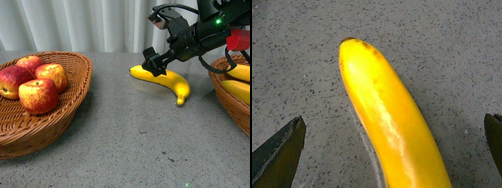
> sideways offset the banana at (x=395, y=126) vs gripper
6 millimeters to the right
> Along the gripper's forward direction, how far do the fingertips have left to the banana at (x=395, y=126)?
~16 millimeters
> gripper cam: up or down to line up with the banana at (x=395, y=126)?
down
